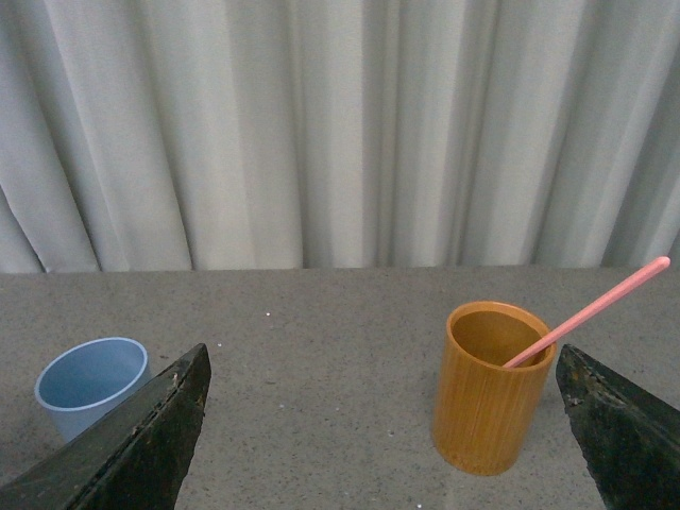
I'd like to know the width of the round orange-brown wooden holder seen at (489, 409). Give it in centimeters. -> ~7.6cm
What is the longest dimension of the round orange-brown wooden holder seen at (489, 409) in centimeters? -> ~14.9cm
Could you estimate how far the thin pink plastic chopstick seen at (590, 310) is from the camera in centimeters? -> ~30.0cm
